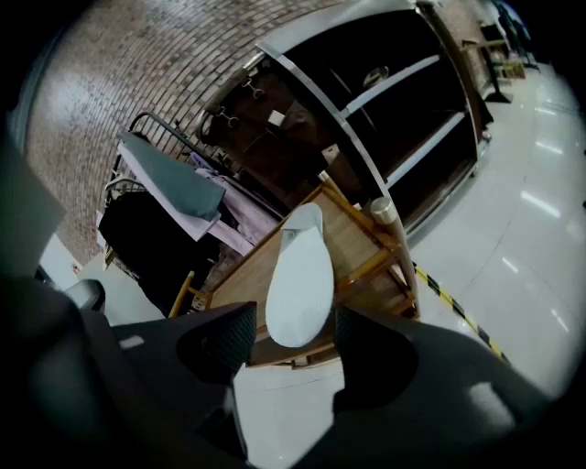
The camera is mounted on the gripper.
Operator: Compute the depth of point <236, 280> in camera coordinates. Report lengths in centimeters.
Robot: Approx. 42.4 centimeters
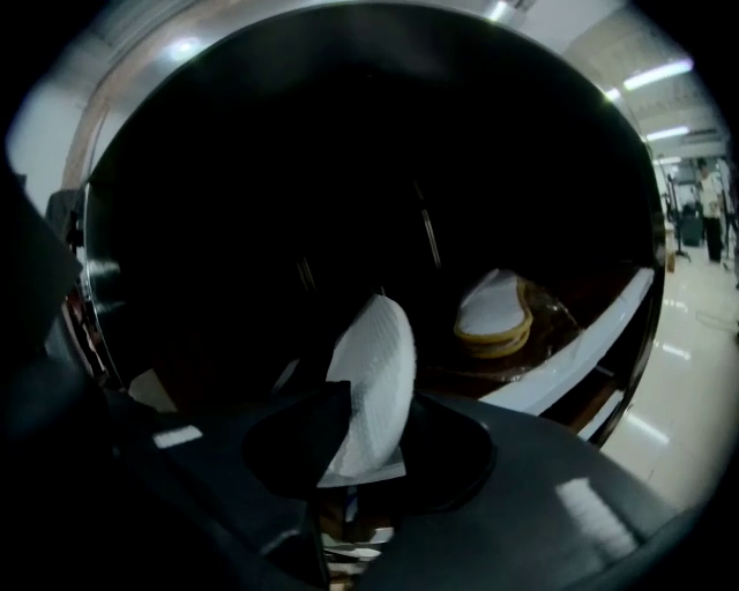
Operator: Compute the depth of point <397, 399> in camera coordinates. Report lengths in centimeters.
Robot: Approx. 7.5 centimeters
